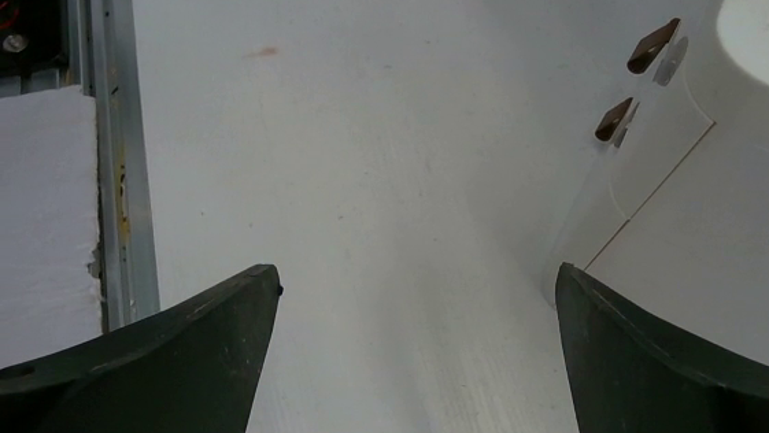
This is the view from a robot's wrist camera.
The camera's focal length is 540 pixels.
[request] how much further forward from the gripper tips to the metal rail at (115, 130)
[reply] Approximately 24.5 centimeters
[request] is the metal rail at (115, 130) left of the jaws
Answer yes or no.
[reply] Yes
